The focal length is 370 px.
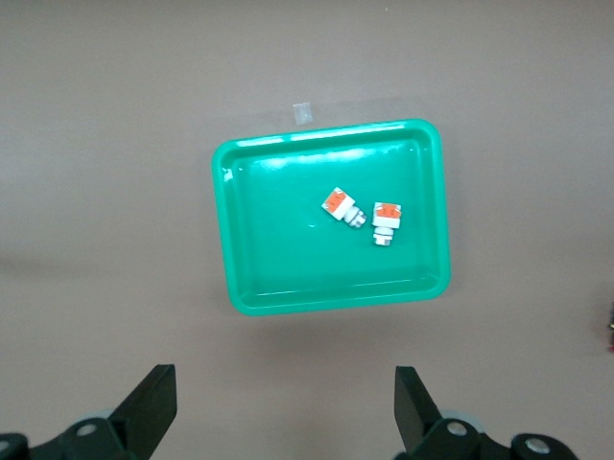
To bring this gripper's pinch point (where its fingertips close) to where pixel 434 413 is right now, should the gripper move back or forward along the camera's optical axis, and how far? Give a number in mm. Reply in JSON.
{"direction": "back", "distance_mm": 49}

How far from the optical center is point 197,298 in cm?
59.2

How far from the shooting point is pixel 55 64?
0.560 m

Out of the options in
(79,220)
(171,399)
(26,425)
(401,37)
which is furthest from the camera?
(26,425)

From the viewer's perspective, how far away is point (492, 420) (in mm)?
595

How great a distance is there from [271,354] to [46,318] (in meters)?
0.376

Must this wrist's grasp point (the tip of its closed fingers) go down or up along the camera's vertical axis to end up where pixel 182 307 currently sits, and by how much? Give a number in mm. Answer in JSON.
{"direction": "down", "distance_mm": 55}

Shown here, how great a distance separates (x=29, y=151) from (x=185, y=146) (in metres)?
0.250

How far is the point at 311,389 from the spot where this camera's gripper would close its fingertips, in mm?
476

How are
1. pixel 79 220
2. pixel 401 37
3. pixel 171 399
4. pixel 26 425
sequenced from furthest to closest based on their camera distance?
pixel 26 425, pixel 79 220, pixel 401 37, pixel 171 399

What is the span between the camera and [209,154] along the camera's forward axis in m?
0.567

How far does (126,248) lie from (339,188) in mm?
349

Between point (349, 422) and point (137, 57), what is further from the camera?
point (349, 422)

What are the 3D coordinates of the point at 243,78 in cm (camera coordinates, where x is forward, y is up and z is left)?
(55.2, 23.3, 10.0)

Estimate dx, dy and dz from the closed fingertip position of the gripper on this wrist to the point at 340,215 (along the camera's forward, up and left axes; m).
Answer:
(0.375, 0.090, -0.054)

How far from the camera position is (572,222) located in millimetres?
556

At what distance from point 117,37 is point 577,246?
762 millimetres

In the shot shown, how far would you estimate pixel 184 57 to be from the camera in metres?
0.552

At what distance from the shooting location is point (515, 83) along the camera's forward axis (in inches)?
21.19

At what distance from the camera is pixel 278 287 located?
22.99 inches

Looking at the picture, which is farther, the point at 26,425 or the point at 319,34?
the point at 26,425

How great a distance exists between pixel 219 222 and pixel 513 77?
0.480m

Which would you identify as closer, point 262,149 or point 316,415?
point 262,149

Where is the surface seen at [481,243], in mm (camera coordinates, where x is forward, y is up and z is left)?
(565, -15, -261)

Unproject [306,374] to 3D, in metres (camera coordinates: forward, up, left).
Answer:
(0.598, -0.226, 0.006)

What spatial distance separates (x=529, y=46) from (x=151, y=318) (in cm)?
70.7

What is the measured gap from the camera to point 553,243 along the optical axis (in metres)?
0.560
